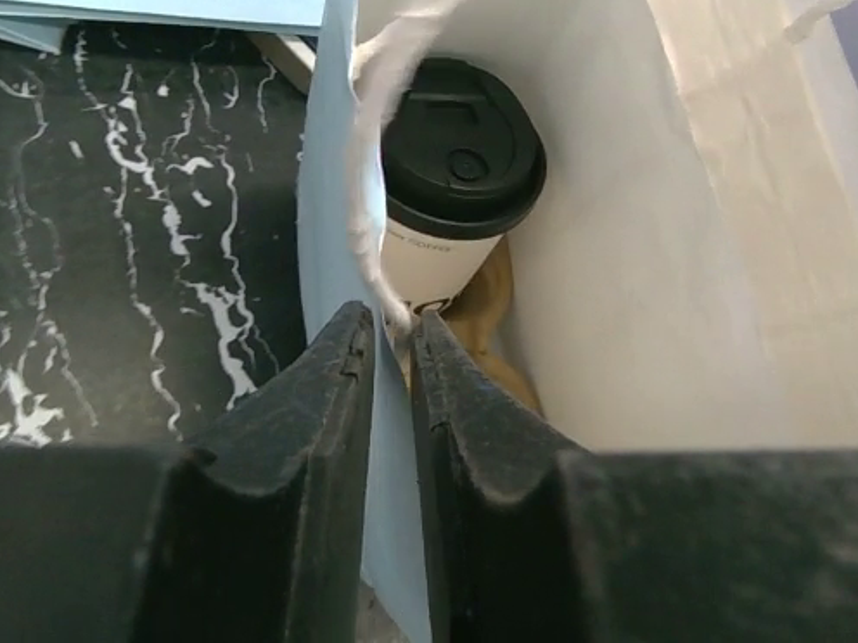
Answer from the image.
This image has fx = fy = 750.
- How far does the hand have to reach forward to get level with the black lid (centimetres)?
- 13.5 cm
- Relative to my gripper, is the black lid on the left or the right?
- right
